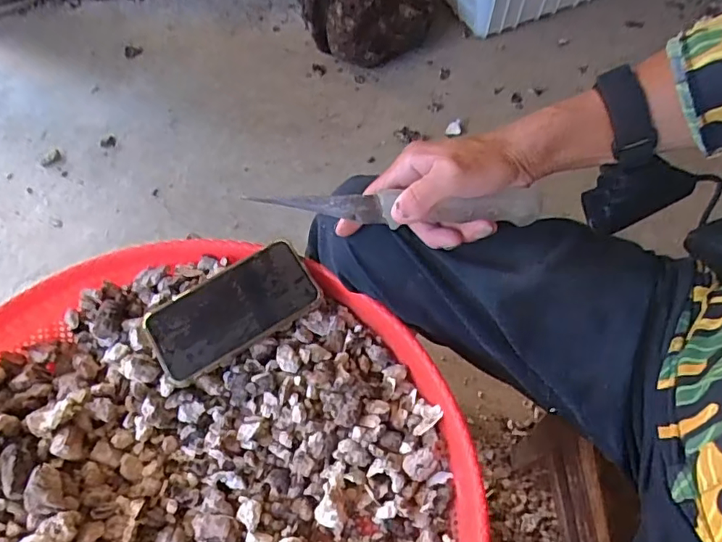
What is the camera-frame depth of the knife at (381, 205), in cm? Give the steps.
Opposite edges: (250, 201), (538, 193)
Physical size across the line of sight ~ 21.5 cm
Size in pixels = sqrt((538 - 250)**2 + (201 - 193)**2) = 288 px
Focal length ~ 530 px
Depth = focal length * physical size / size in pixels = 530 * 21.5 / 288 = 39.6 cm
